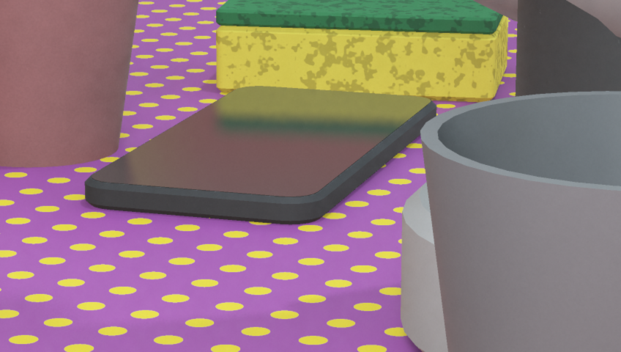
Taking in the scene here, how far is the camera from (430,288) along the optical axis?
548 millimetres

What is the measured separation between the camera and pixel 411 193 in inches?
28.28

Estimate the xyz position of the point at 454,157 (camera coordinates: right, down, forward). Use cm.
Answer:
(2.4, -0.3, 39.5)

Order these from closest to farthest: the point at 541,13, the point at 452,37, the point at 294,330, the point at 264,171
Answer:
the point at 541,13, the point at 294,330, the point at 264,171, the point at 452,37

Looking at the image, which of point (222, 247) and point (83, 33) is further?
point (83, 33)

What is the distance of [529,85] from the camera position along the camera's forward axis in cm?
55.2

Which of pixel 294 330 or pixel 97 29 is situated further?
pixel 97 29

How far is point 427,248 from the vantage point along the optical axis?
1.798 ft

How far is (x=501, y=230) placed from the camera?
0.387 metres

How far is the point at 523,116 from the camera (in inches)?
17.35

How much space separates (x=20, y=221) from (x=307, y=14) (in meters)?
0.198

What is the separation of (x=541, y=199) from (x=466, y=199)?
0.017 meters

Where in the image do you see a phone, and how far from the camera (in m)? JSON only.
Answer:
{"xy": [263, 155], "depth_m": 0.729}

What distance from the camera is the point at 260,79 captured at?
85.7 centimetres

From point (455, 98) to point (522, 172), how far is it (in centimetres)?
40.8

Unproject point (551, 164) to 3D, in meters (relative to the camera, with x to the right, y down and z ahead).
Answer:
(0.045, -0.002, 0.444)

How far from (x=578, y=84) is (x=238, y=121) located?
256mm

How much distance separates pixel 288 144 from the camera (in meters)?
0.744
